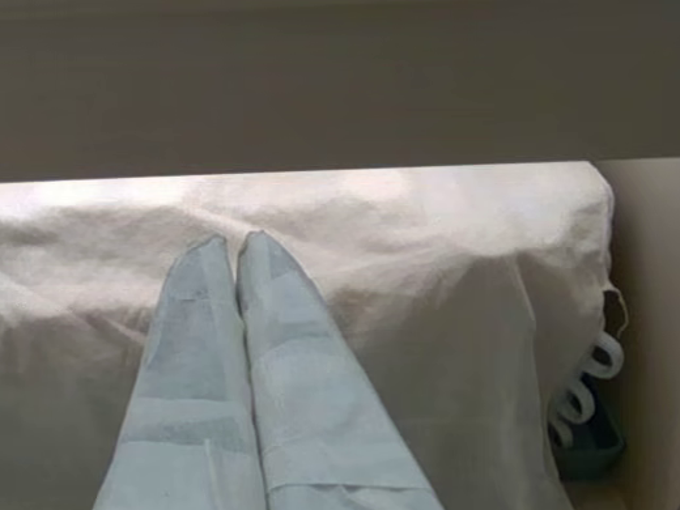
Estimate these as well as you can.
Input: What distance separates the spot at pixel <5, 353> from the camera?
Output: Somewhere near 0.644 metres.
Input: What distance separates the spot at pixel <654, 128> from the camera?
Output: Somewhere near 0.464 metres.
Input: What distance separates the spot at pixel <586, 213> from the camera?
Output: Somewhere near 0.736 metres.
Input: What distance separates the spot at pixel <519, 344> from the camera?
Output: Somewhere near 0.693 metres.
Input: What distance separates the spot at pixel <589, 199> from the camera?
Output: Somewhere near 0.744 metres.
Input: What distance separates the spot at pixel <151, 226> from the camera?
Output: Somewhere near 0.689 metres.
